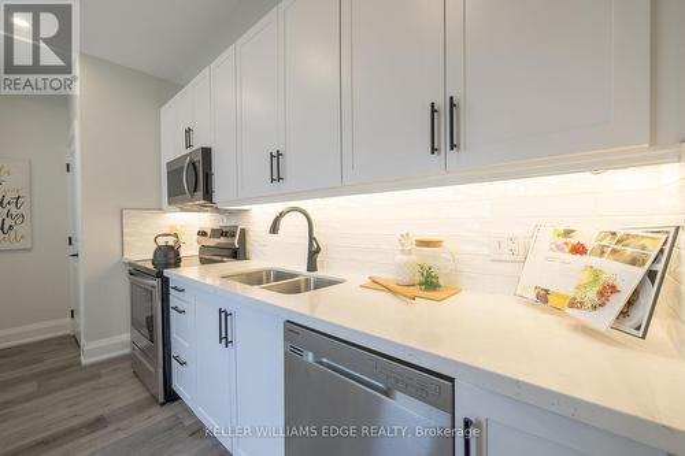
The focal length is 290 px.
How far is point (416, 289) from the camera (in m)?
1.14
